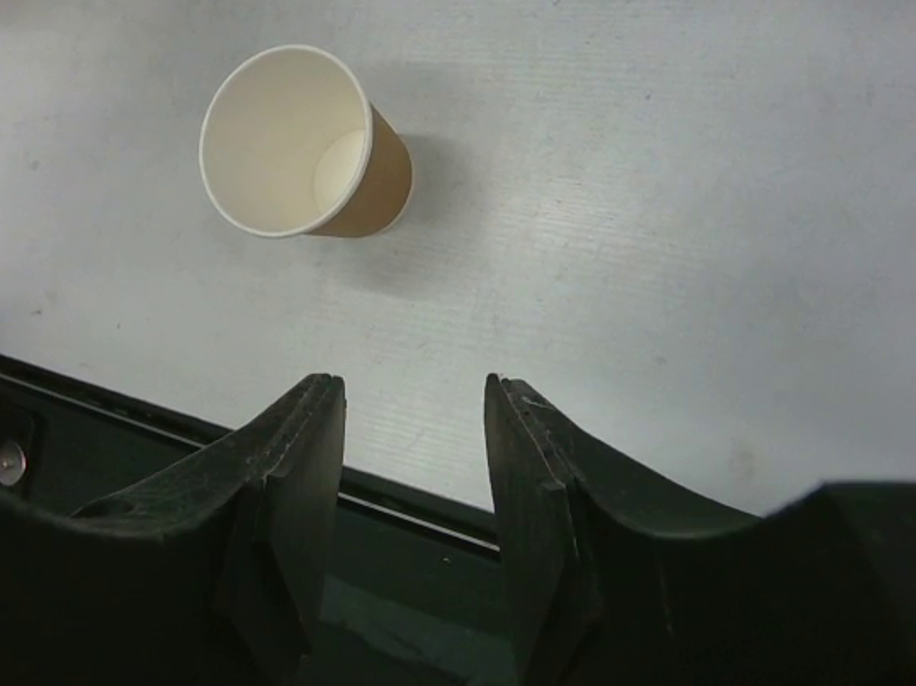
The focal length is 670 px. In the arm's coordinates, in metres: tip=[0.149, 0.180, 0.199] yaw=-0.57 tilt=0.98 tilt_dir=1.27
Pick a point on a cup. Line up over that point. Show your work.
Cup: at (305, 146)
Going straight down, the gripper lands at: (552, 341)
Gap right in the picture: about -0.135 m
Gap up in the picture: about 0.106 m
Picture right, in the arm's axes = (cos(yaw), sin(yaw)) = (cos(-0.57), sin(-0.57)) = (0.842, -0.540)
Picture up, in the arm's axes = (-sin(yaw), cos(yaw)) = (0.540, 0.842)
Move = gap right * picture right + gap up * picture up = -0.135 * (0.842, -0.540) + 0.106 * (0.540, 0.842) = (-0.056, 0.162) m
Target = tip + move = (0.149, 0.180) + (-0.056, 0.162) = (0.093, 0.342) m
Length of the move = sqrt((-0.056)^2 + 0.162^2) = 0.171 m
Lined up to begin with (within 0.02 m)? 0.171 >= 0.02, so no
